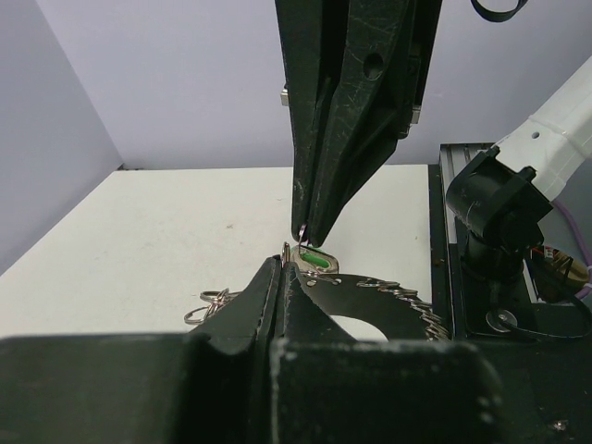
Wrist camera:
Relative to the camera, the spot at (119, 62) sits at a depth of 72.1 cm.
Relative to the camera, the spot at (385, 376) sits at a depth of 3.1 cm.
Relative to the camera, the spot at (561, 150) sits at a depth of 32.4 cm.
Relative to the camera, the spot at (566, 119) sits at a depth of 32.4 cm.
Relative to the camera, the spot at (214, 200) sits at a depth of 68.1 cm.
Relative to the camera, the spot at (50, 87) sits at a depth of 70.6 cm.
